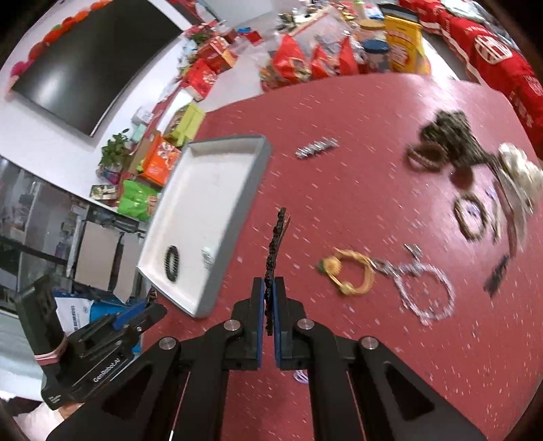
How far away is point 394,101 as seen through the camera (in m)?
0.248

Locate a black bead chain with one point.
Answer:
(276, 237)

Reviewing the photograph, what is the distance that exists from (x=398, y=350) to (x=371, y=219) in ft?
0.512

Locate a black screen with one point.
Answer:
(95, 61)

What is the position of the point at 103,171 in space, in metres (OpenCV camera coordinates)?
(-1.348, -0.495, 1.286)

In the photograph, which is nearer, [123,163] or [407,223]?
[407,223]

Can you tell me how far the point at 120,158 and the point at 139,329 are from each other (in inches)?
69.57

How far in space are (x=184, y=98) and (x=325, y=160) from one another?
205.0cm

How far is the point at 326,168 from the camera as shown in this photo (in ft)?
0.899

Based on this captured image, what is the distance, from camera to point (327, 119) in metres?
0.299

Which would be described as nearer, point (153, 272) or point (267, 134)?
point (267, 134)

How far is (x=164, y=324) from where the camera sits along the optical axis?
330mm

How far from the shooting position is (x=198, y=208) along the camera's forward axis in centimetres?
36.6

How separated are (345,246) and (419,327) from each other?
13.2 cm

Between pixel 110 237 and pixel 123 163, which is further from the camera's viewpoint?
pixel 123 163

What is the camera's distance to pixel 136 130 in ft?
4.702

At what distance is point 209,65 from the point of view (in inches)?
69.09

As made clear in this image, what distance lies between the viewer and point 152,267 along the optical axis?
0.384 m

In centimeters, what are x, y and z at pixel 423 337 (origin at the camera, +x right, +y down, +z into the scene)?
(16.9, 11.4, 15.5)
